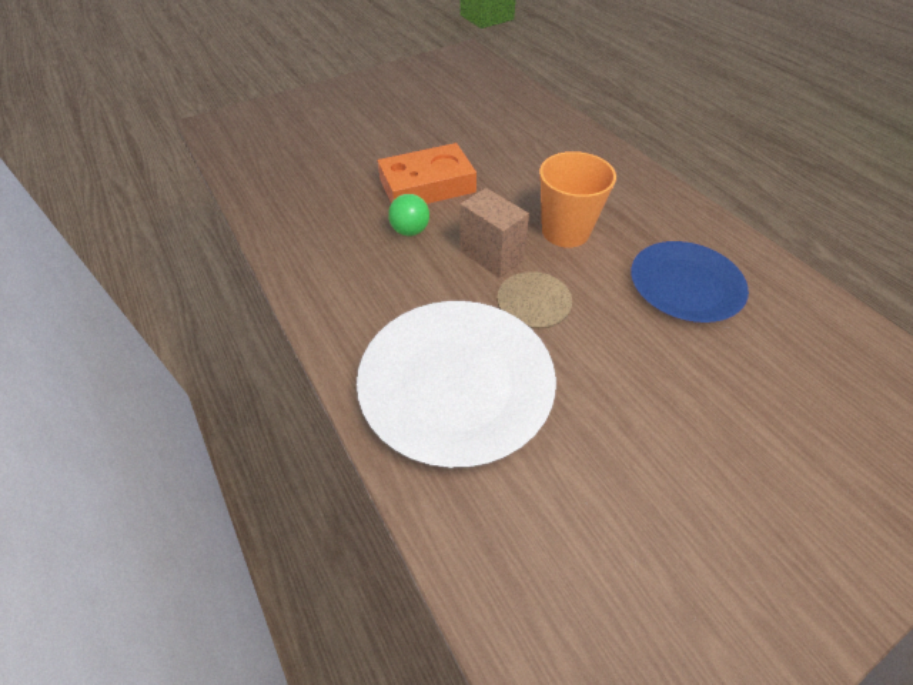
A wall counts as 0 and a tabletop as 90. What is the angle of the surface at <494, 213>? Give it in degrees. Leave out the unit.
89

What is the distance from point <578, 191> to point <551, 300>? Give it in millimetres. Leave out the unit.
166

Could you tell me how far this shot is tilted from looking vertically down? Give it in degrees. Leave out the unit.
38

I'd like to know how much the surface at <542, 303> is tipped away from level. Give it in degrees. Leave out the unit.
0

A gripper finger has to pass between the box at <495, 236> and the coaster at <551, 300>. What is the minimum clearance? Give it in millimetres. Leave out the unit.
9

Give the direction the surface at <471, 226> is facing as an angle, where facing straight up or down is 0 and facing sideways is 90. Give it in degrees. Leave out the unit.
90

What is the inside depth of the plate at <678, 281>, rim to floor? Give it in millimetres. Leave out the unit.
9

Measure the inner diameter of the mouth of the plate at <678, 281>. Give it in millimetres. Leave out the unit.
124

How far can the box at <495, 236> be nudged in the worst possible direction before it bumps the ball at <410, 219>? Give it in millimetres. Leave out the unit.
50

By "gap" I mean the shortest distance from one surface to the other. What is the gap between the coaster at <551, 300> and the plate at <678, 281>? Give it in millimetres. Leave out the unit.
74

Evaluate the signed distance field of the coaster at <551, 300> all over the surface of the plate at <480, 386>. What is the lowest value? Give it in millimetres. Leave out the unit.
14

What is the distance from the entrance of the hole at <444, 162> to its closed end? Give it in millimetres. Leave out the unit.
6

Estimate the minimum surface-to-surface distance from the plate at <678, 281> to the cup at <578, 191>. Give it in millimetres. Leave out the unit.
63

